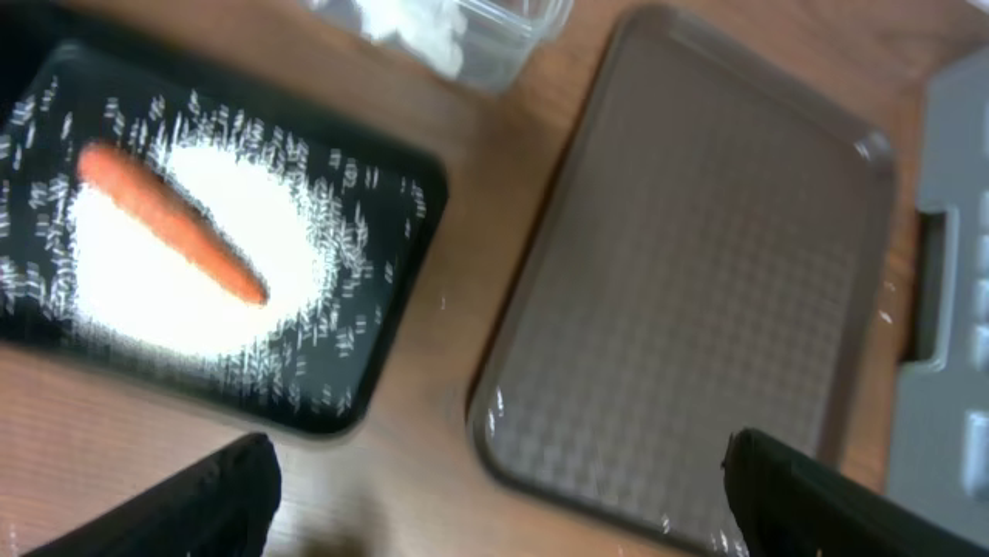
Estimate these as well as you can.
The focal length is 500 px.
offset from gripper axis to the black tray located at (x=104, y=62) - 24.8 cm left and 5.7 cm up
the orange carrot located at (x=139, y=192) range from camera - 28.6 cm
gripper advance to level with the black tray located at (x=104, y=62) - 26.9 cm
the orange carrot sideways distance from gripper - 20.6 cm left
